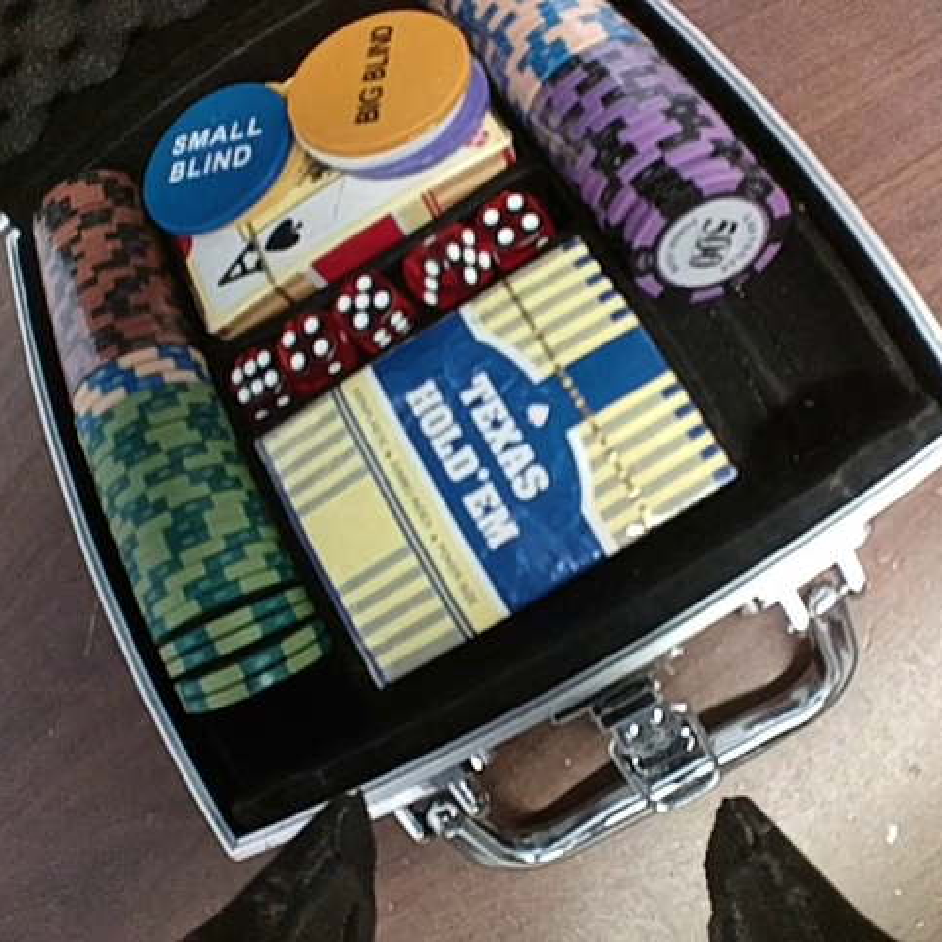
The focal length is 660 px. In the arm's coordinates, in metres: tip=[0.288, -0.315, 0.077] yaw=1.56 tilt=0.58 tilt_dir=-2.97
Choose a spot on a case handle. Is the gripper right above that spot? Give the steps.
Case handle: pixel (670, 760)
Spot straight below the gripper: (569, 739)
Gap right in the image ≈ 0.023 m
Gap up in the image ≈ -0.001 m
Image right, in the arm's axes = (cos(yaw), sin(yaw)) = (cos(1.56), sin(1.56)) = (0.011, 1.000)
Image up, in the arm's axes = (-sin(yaw), cos(yaw)) = (-1.000, 0.011)
Move = gap right × image right + gap up × image up = 0.023 × (0.011, 1.000) + (-0.001) × (-1.000, 0.011) = (0.001, 0.023) m
Goal = tip + move = (0.288, -0.315) + (0.001, 0.023) = (0.289, -0.292) m
Length of the move = √(0.001² + 0.023²) = 0.023 m
Lined up (within 0.02 m)? 0.023 ≥ 0.02, so no
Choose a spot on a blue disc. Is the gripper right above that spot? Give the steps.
Blue disc: pixel (222, 156)
Spot straight below the gripper: (569, 739)
Gap right in the image ≈ -0.091 m
Gap up in the image ≈ 0.149 m
Image right, in the arm's axes = (cos(yaw), sin(yaw)) = (cos(1.56), sin(1.56)) = (0.011, 1.000)
Image up, in the arm's axes = (-sin(yaw), cos(yaw)) = (-1.000, 0.011)
Move = gap right × image right + gap up × image up = -0.091 × (0.011, 1.000) + 0.149 × (-1.000, 0.011) = (-0.150, -0.089) m
Goal = tip + move = (0.288, -0.315) + (-0.150, -0.089) = (0.138, -0.404) m
Length of the move = √((-0.150)² + (-0.089)²) = 0.174 m
Lined up (within 0.02 m)? 0.174 ≥ 0.02, so no
